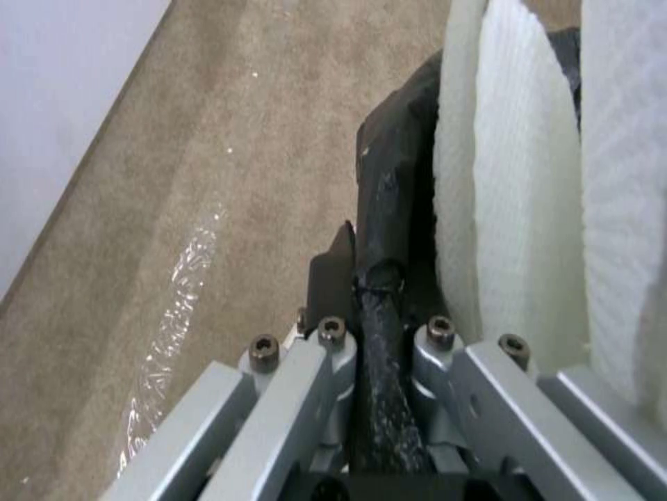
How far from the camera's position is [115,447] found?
0.423 metres

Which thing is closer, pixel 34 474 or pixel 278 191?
pixel 34 474

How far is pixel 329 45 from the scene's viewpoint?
2.476ft

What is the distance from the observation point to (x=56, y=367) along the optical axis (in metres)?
0.444

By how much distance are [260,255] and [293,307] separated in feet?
0.279

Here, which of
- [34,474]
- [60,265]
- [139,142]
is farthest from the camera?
[139,142]

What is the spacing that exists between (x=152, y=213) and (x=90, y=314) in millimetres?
141

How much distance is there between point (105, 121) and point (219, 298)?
0.316 metres

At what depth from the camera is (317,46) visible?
74.7 cm

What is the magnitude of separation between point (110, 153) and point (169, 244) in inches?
6.76

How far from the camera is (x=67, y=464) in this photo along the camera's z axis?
0.409m

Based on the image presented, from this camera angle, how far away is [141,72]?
0.643 m

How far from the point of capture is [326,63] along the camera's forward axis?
731mm

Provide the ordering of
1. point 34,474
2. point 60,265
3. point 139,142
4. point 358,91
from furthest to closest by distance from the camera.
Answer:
point 358,91, point 139,142, point 60,265, point 34,474

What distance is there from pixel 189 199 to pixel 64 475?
320 mm

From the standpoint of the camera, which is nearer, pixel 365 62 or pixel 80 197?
pixel 80 197

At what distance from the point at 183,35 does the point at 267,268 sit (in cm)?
43.6

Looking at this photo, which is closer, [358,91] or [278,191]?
[278,191]

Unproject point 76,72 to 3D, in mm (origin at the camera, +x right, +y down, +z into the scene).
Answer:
(-376, -193, 494)

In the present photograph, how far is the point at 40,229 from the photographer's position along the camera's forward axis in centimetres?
48.0

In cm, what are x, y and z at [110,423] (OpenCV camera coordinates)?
(-28.5, 16.7, 43.1)

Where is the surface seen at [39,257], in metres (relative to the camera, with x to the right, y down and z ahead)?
(-0.428, 0.010, 0.491)

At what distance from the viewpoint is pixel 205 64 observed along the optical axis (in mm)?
678
